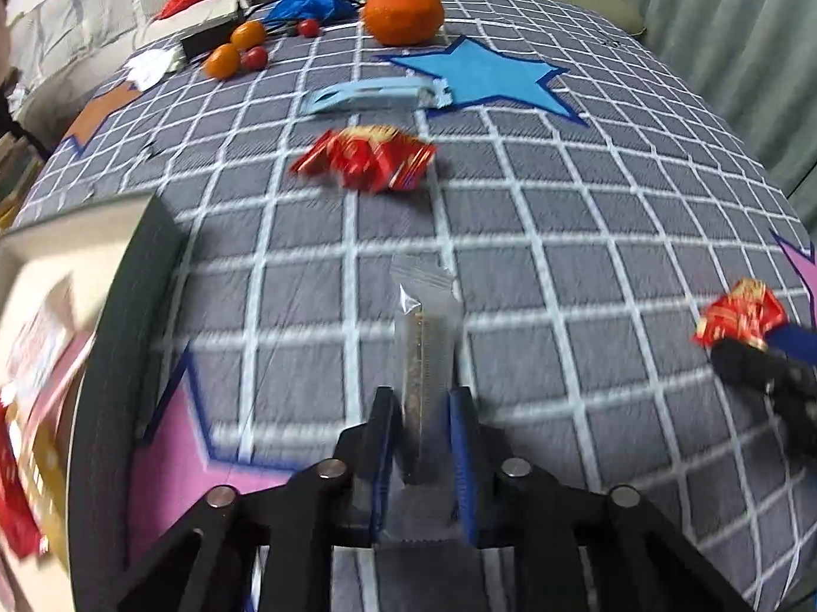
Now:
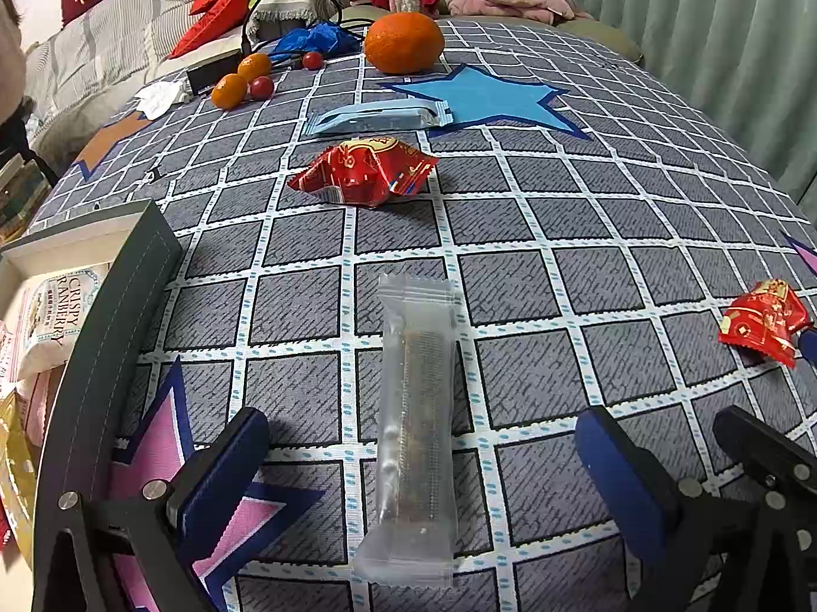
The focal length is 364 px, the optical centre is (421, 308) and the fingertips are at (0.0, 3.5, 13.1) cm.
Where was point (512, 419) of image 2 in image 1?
[498, 405]
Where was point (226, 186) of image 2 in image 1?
[225, 166]
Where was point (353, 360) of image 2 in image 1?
[356, 347]
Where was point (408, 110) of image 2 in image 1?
[407, 90]
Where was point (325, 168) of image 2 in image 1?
[325, 155]
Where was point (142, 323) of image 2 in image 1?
[150, 312]
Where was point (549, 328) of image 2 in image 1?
[535, 323]
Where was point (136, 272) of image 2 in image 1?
[144, 264]
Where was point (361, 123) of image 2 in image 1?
[360, 102]
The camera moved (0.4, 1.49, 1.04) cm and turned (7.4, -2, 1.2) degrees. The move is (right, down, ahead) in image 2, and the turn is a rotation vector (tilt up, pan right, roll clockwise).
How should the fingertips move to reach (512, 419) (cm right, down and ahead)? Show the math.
Match in image 1: (498, 405)
Lens distortion: too large to triangulate
Depth by eye ≈ 11.1 cm
Right of the camera ≈ 2.9 cm
Down from the camera ≈ 3.6 cm
From the fingertips = (right, down, depth) − fingertips = (2.9, 3.6, 11.1) − (0.0, 3.5, 13.1) = (2.9, 0.1, -2.0) cm
Would closing now pinch that exact spot? maybe
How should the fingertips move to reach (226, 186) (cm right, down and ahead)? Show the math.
Match in image 1: (225, 166)
Lens distortion: too large to triangulate
Depth by eye ≈ 18.7 cm
Right of the camera ≈ -11.7 cm
Down from the camera ≈ -7.3 cm
From the fingertips = (right, down, depth) − fingertips = (-11.7, -7.3, 18.7) − (0.0, 3.5, 13.1) = (-11.7, -10.8, 5.6) cm
Would closing now pinch that exact spot? no
